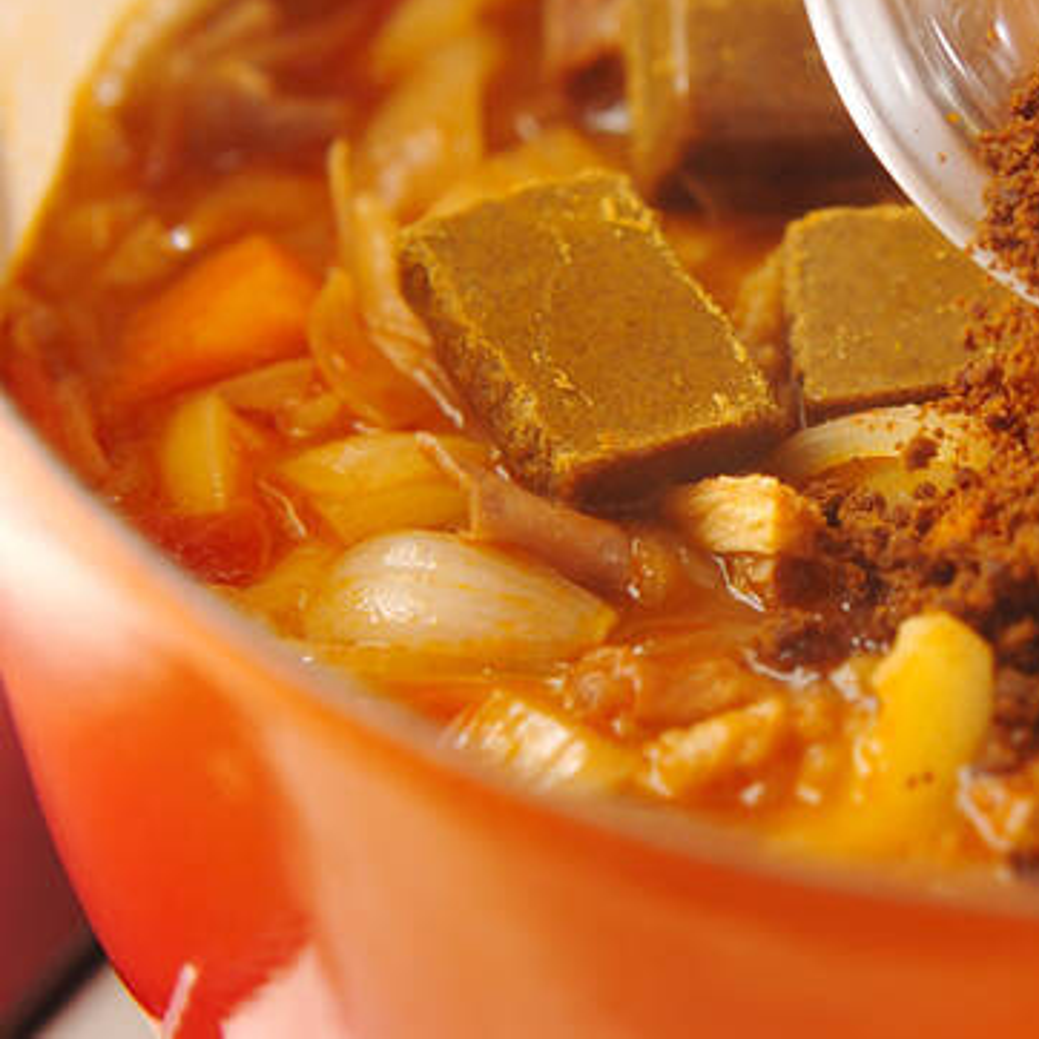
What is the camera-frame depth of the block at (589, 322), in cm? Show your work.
Edge pixels: (493, 196), (668, 489)
Actual size parallel to the image plane: about 3.6 cm
Size in the image = sqrt((668 - 493)^2 + (489 - 196)^2) = 341 px
Focal length: about 6210 px
Depth = focal length * actual size / size in the image = 6210 * 3.6 / 341 = 65.6 cm
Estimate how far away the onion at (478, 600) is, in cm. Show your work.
Edge pixels: (318, 586), (616, 621)
Actual size parallel to the image plane: about 3.1 cm
Size in the image = sqrt((616 - 318)^2 + (621 - 586)^2) = 300 px
Depth = focal length * actual size / size in the image = 6210 * 3.1 / 300 = 64.2 cm
